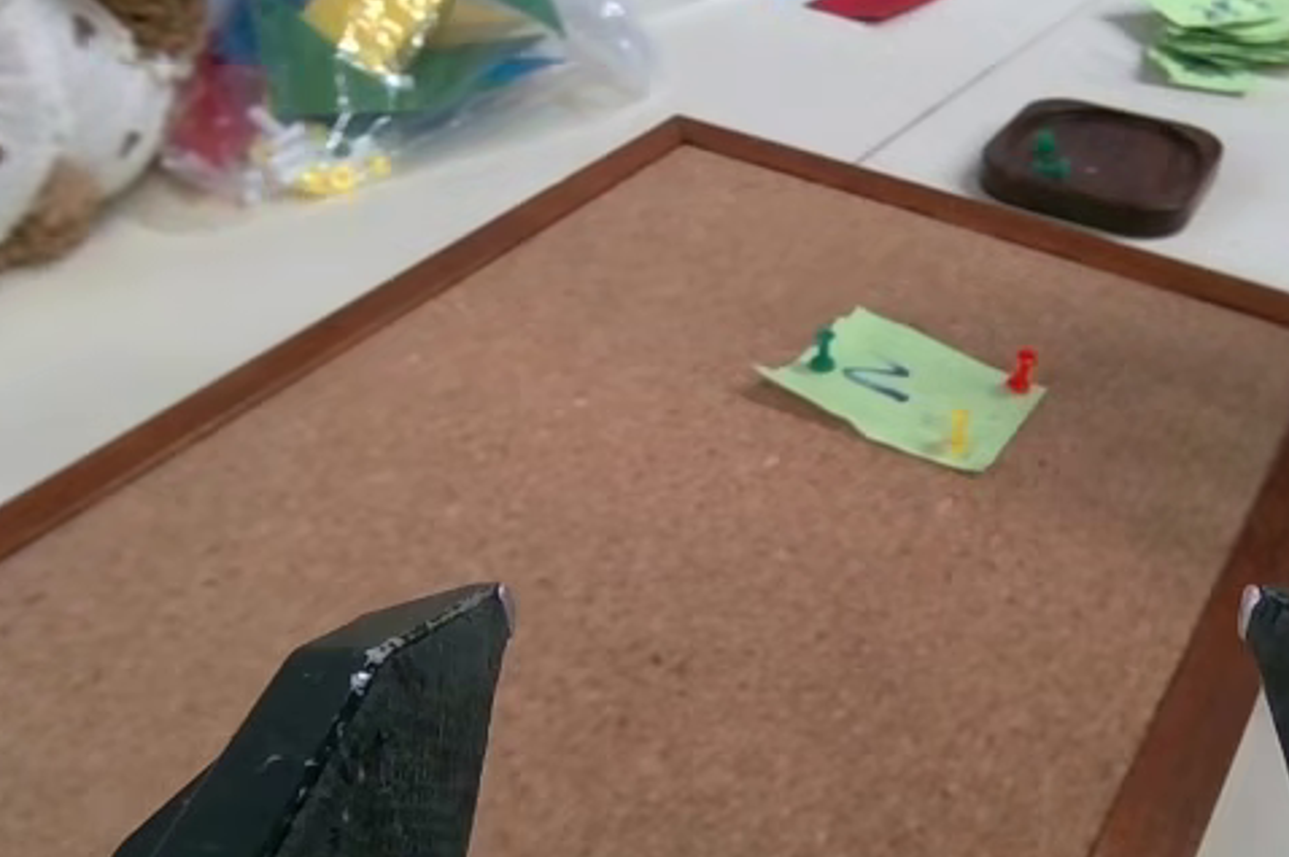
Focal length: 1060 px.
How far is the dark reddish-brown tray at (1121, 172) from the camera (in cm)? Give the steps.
Real span ≈ 8.9 cm
Endpoints: (990, 140), (1202, 193)
Apparent span = √((1202 − 990)² + (193 − 140)²) = 219 px
Depth = focal length × real span ÷ apparent span = 1060 × 8.9 ÷ 219 = 43.1 cm
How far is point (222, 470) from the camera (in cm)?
29.0
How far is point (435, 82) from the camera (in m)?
0.44
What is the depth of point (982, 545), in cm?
27.3
